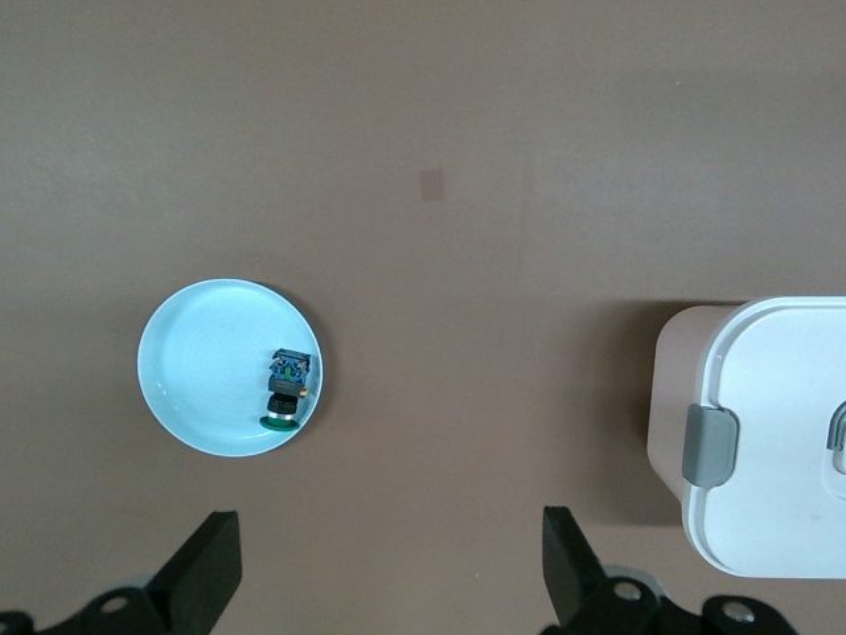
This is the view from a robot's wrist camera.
Does the light blue plate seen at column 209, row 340 appear on the left or right relative to the tool tip? Return JSON.
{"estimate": "left"}
How much farther forward along the gripper's axis is the light blue plate than the fingertips? (Unit: inches) Return JSON.
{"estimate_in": 14.4}
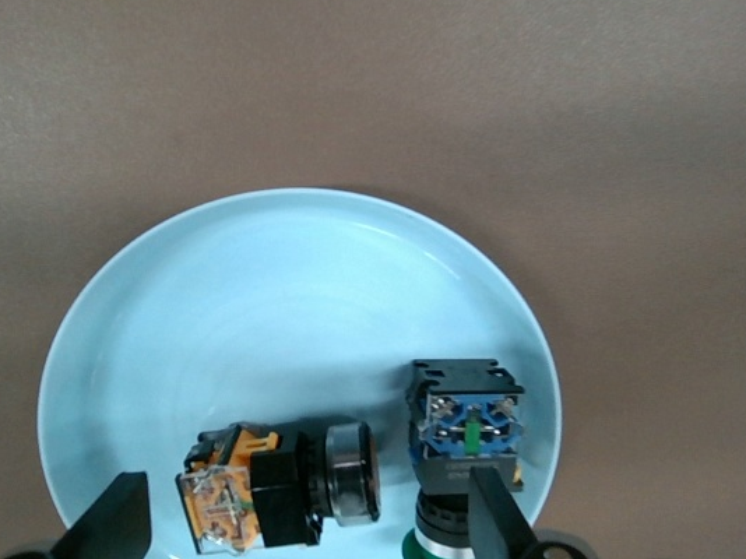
Does the light blue plate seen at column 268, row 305 appear on the left or right relative to the tool tip? Return JSON.
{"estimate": "left"}
How much farther forward along the gripper's axis is the light blue plate than the fingertips? (Unit: inches) Return JSON.
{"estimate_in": 1.5}
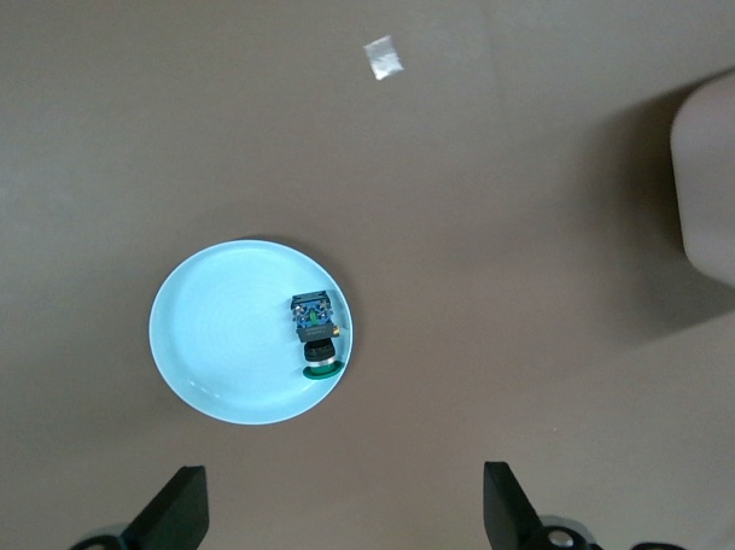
Does the light blue plate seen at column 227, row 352 appear on the left or right relative to the tool tip? Return JSON.
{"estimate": "left"}
How much farther forward along the gripper's axis is the light blue plate than the fingertips? (Unit: inches) Return JSON.
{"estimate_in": 11.4}
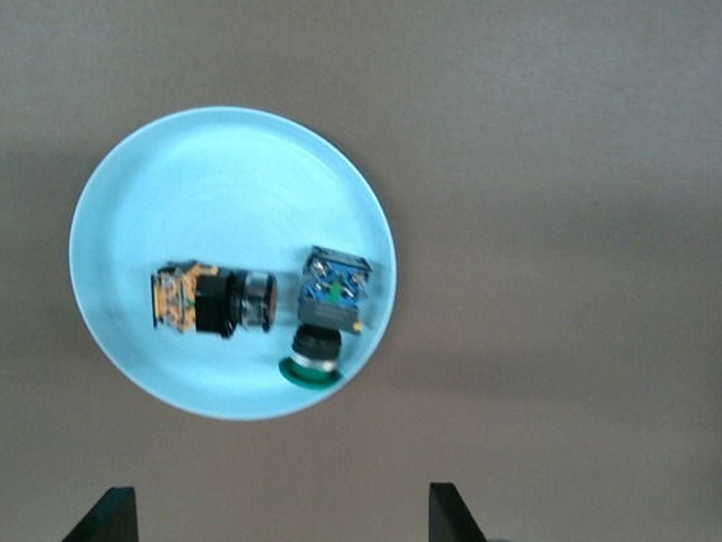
Does the light blue plate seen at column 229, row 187 appear on the left or right relative to the tool tip? Return JSON.
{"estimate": "left"}
How much farther forward along the gripper's axis is the light blue plate than the fingertips? (Unit: inches) Return JSON.
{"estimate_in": 5.0}
